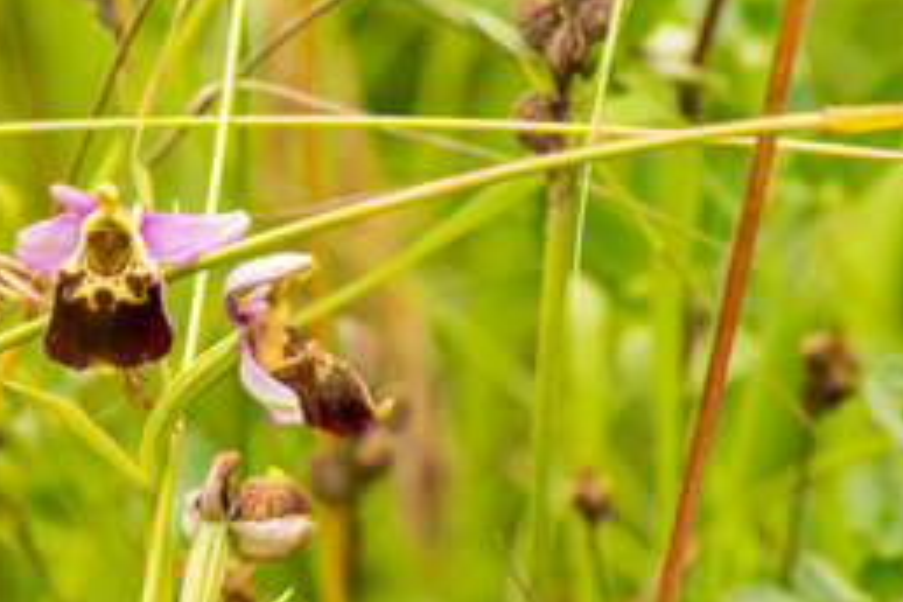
1. Quick check: how far is the brown withered bloom at <292, 355> from the spot at <288, 516>? Use a full sentence.
The distance from the brown withered bloom at <292, 355> to the spot at <288, 516> is 0.016 meters.
2. The brown withered bloom at <292, 355> — depth? Use a full sentence.
Along the camera's viewing axis, the brown withered bloom at <292, 355> is 0.294 meters out.
3. Is the camera more than 0.3 meters away from the spot at <855, 365>? (Y/N)
Y
